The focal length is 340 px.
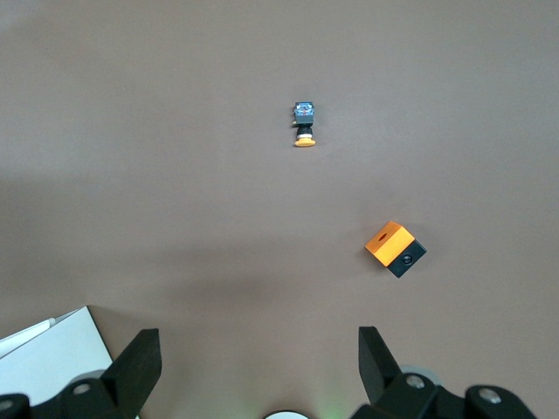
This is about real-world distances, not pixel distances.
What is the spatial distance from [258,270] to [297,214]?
139 millimetres

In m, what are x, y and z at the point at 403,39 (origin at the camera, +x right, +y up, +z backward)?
(0.228, 0.322, -0.629)

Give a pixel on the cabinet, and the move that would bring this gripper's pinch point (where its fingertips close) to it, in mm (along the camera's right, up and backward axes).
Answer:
(48,358), offset (-378, -186, -394)

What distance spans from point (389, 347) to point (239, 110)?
56.7 cm

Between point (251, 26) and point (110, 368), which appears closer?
point (110, 368)

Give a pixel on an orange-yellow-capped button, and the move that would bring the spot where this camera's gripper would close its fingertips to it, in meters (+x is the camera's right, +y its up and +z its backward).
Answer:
(303, 124), offset (0.052, 0.221, -0.465)

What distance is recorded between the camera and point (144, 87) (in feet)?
2.142

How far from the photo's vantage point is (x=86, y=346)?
2.140 ft

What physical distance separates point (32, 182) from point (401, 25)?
786 millimetres

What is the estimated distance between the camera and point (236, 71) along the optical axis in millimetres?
645

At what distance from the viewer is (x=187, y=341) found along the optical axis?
70.4 cm

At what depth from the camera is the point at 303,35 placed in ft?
2.079

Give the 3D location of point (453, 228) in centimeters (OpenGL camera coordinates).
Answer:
(34.0, -3.4, -66.4)

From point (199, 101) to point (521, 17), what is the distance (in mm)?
619

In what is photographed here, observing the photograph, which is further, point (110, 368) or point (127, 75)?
point (127, 75)

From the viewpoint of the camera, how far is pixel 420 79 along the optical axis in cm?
63.7

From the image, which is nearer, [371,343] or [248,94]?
[371,343]

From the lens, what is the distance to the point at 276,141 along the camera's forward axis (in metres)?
0.657

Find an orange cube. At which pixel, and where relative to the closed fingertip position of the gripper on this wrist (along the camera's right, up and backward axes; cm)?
(396, 248), offset (21.3, -0.7, -43.3)

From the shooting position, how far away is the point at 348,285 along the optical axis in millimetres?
682
